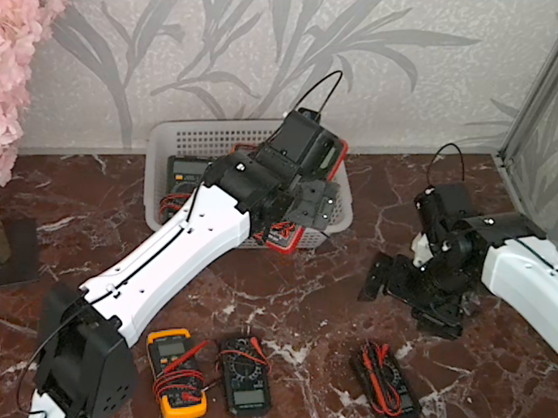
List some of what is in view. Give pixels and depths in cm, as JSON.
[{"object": "small yellow multimeter", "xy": [180, 386], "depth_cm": 87.2}]
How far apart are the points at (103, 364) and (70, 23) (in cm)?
71.3
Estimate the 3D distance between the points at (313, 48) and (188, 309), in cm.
52.4
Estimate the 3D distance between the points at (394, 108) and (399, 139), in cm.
9.3
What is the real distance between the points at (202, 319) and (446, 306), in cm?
39.2
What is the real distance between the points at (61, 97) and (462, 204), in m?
0.777
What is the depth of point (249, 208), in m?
0.601
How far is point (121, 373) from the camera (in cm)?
55.4
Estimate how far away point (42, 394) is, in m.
0.595
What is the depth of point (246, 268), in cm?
105.5
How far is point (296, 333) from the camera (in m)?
0.974
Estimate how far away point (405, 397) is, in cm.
88.1
